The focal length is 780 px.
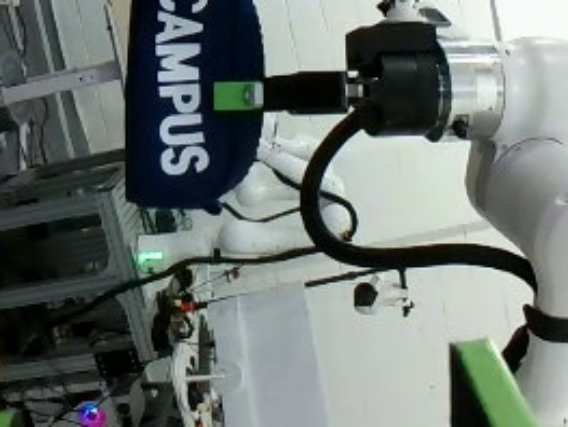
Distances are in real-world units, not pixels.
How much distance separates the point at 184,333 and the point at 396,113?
2.109 metres

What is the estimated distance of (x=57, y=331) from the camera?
2.655m

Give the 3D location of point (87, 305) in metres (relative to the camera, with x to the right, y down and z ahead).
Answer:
(-0.654, 0.313, 2.563)

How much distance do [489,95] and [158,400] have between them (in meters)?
2.292

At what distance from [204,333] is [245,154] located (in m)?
2.108

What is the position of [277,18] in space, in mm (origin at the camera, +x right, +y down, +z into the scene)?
(-24, -951, 3745)

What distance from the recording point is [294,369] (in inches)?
98.21

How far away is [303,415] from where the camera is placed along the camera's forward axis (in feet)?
8.281

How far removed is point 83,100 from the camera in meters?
3.806

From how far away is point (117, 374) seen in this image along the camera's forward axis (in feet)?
8.650

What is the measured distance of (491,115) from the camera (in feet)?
2.028

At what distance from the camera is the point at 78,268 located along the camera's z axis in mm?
2604

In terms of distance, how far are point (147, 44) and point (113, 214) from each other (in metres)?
1.804

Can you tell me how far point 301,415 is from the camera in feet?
8.277

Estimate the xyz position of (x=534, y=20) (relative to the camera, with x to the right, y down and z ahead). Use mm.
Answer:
(1245, -932, 3651)

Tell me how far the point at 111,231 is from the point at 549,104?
185.8cm

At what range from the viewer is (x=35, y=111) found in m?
3.452
